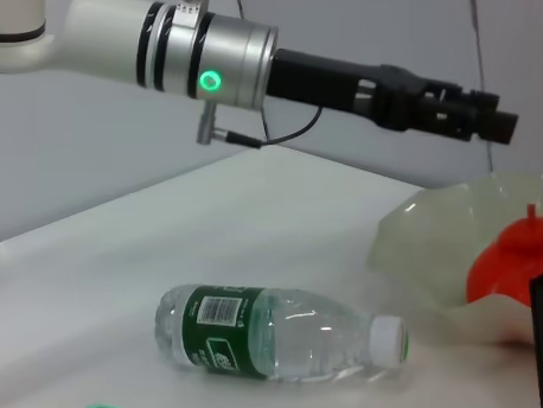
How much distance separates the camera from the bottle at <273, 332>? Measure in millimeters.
~485 mm
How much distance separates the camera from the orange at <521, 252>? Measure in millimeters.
~479 mm
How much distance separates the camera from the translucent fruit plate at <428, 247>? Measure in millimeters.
~581 mm
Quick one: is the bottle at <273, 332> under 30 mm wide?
No
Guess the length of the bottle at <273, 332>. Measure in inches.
~7.2 in
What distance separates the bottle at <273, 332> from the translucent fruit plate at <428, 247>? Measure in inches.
~6.8 in
